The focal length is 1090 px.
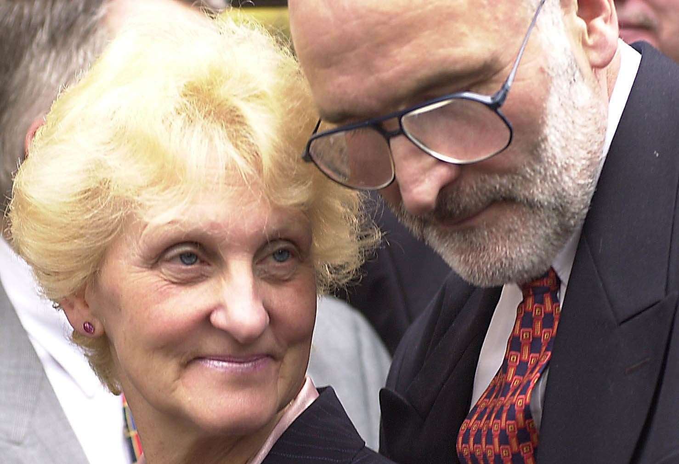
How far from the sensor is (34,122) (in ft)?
10.1

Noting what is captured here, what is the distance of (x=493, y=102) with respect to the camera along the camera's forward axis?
1950mm

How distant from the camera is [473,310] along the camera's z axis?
2.55m

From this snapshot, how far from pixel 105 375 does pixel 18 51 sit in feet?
3.81

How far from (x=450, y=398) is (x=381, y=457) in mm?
352

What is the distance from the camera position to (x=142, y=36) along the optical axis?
2.28 m

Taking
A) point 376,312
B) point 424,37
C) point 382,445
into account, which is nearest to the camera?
point 424,37

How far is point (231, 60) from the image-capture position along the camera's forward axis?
2203 millimetres

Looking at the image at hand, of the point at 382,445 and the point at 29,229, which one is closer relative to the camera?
the point at 29,229

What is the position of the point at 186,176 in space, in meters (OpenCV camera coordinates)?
(-0.29, -0.10, 2.05)

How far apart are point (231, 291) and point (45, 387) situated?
0.96m

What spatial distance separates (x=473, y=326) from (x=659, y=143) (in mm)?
656

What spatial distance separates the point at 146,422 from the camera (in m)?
2.26

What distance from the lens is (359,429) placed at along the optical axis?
3094 millimetres

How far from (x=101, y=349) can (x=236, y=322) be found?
48 cm

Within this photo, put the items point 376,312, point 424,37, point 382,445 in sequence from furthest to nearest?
1. point 376,312
2. point 382,445
3. point 424,37

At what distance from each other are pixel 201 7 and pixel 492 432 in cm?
149

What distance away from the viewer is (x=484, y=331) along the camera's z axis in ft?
8.15

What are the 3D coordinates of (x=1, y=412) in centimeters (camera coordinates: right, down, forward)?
(-85, 45, 274)

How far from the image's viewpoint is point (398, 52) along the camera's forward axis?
1.96m

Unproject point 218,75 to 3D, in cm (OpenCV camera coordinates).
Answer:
(-24, -31, 217)
